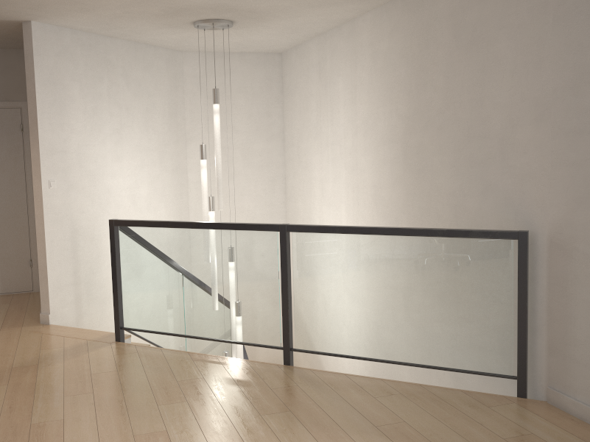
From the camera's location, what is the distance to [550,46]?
12.1 feet

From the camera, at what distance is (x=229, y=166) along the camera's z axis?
7.91 meters

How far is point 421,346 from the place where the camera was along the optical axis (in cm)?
421

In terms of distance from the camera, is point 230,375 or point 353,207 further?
point 353,207

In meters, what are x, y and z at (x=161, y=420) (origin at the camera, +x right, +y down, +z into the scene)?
(-0.76, 1.14, 3.72)

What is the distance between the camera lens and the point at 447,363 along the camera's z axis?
4150mm

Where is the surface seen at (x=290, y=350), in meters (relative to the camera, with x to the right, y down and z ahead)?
(-0.03, 0.91, 4.61)

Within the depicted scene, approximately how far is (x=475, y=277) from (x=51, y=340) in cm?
346

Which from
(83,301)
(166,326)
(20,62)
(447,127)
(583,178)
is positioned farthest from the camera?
(20,62)

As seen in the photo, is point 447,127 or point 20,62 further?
point 20,62

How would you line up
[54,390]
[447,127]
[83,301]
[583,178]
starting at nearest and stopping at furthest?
[583,178] → [54,390] → [447,127] → [83,301]

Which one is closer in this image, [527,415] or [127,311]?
[527,415]

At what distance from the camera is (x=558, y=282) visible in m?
3.74

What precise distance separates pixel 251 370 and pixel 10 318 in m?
2.89

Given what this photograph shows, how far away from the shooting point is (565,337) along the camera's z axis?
3721 mm

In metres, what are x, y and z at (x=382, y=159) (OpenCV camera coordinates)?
(0.75, -0.53, 5.66)

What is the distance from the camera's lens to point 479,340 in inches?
159

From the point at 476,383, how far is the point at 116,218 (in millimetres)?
3885

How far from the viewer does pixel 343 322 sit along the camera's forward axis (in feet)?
14.5

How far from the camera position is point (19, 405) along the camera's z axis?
397 cm

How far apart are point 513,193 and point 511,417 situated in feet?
4.35

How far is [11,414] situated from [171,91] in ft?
14.7

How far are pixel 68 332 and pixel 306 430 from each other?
114 inches
